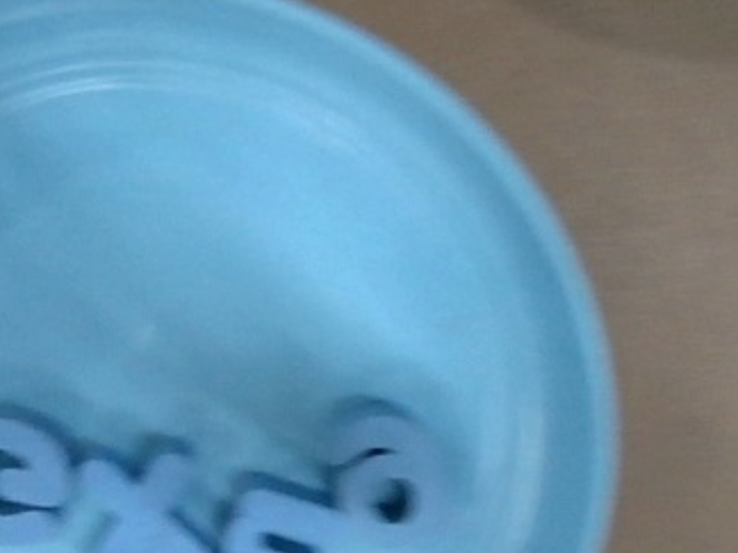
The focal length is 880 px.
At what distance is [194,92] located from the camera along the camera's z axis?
19.5 centimetres

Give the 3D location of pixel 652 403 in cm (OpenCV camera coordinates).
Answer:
(6.9, 3.1, 21.7)

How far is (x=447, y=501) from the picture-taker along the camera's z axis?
0.21m

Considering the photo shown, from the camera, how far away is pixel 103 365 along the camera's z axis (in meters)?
0.21

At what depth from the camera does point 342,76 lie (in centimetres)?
19.2

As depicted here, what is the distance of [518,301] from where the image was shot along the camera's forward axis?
0.677 feet

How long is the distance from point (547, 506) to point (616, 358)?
0.04 metres

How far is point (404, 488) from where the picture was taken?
0.21m

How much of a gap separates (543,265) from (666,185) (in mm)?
35

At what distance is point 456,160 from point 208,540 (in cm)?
11.1

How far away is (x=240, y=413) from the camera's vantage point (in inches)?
8.34

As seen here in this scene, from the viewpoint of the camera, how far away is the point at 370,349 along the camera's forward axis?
21.0cm

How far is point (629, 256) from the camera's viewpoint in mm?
209

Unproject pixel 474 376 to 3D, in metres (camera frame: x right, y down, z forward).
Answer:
(0.025, 0.024, 0.211)

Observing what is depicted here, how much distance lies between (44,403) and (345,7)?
0.385 feet

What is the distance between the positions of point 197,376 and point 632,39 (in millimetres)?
126

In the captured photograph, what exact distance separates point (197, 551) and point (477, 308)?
0.09 m

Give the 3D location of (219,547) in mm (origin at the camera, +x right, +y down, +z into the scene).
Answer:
(-37, 67, 217)
